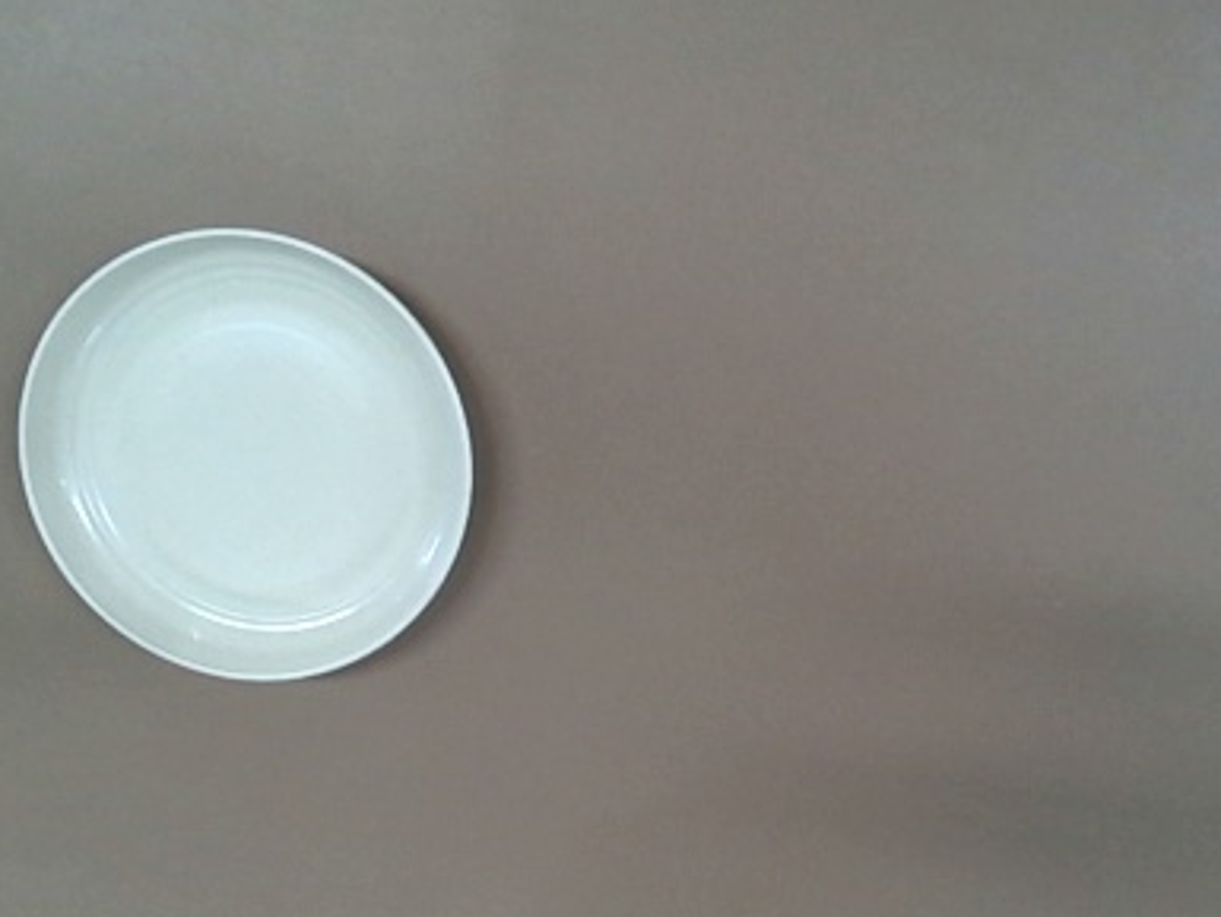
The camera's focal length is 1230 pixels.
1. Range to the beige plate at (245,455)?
Roughly 55.1 centimetres
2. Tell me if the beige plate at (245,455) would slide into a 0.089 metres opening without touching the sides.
No
